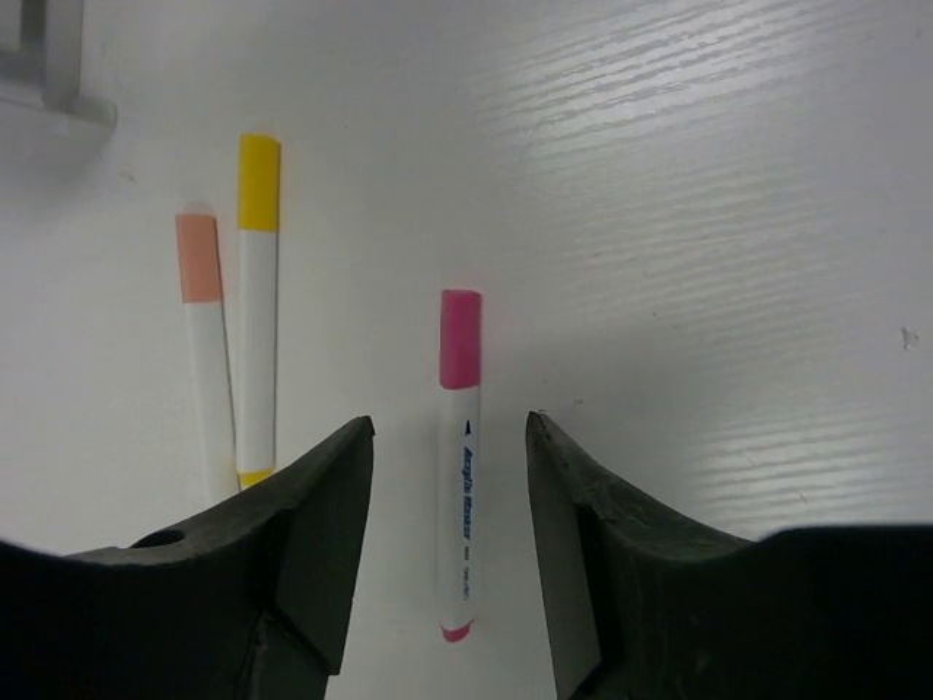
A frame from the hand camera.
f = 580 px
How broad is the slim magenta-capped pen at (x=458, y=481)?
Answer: 0.5 in
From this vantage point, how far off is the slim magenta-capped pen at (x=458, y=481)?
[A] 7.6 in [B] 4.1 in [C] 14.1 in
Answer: A
